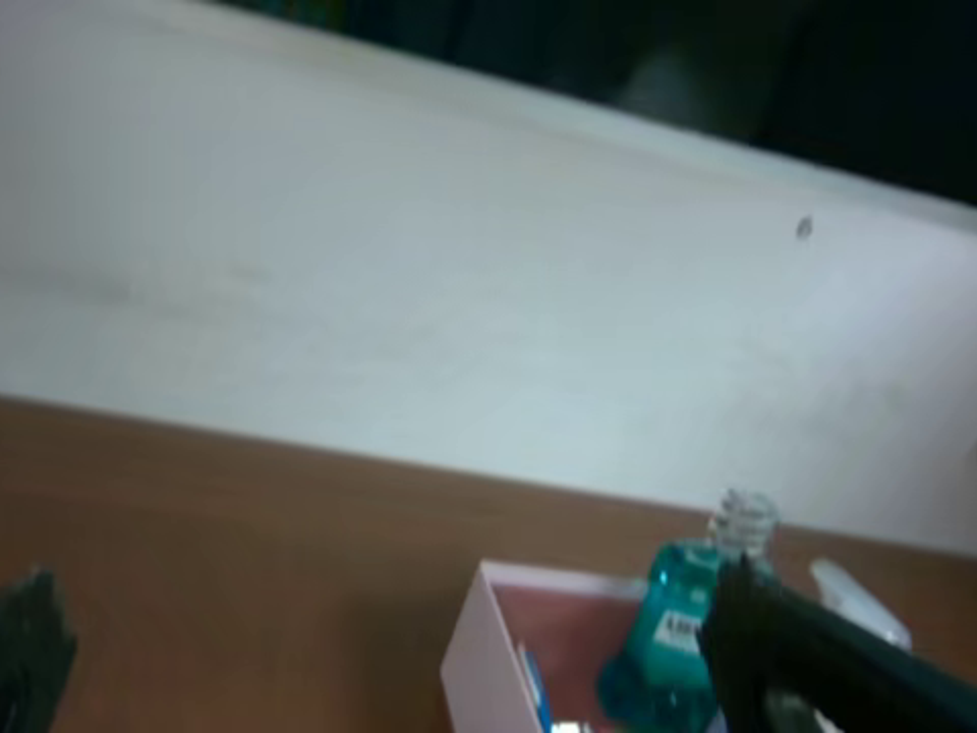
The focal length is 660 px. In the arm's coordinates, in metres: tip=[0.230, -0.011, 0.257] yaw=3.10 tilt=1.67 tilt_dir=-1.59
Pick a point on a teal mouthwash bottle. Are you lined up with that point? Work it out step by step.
Teal mouthwash bottle: pixel (656, 685)
Where the gripper would land, going straight down: below the picture
Offset right in the picture ≈ 0.237 m
Offset up in the picture ≈ 0.249 m
Picture right, in the arm's axes = (cos(yaw), sin(yaw)) = (cos(3.10), sin(3.10)) = (-0.999, 0.042)
Picture up, in the arm's axes = (-sin(yaw), cos(yaw)) = (-0.042, -0.999)
Move = offset right × picture right + offset up × picture up = 0.237 × (-0.999, 0.042) + 0.249 × (-0.042, -0.999) = (-0.247, -0.239) m
Goal = tip + move = (0.230, -0.011) + (-0.247, -0.239) = (-0.017, -0.250) m
Length of the move = √((-0.247)² + (-0.239)²) = 0.344 m
Lined up (within 0.02 m)? 0.344 ≥ 0.02, so no
